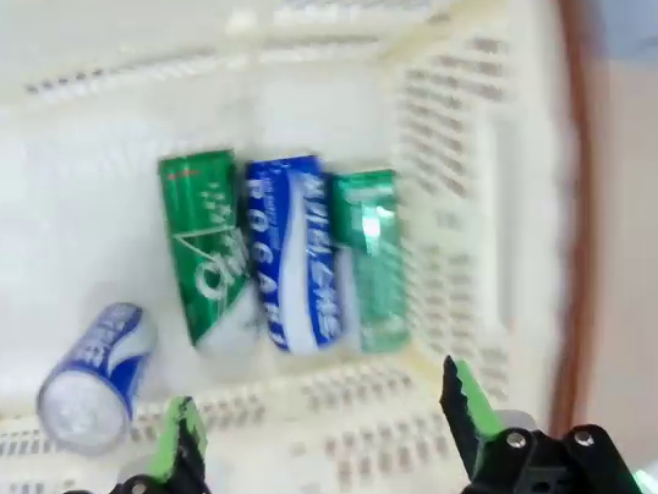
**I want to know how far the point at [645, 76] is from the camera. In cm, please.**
38cm.

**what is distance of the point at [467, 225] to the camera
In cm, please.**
23cm.

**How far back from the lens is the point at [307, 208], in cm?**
28cm.

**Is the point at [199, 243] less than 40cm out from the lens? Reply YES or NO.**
YES.

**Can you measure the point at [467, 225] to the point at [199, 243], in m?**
0.17m.

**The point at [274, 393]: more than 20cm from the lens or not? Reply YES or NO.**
YES.

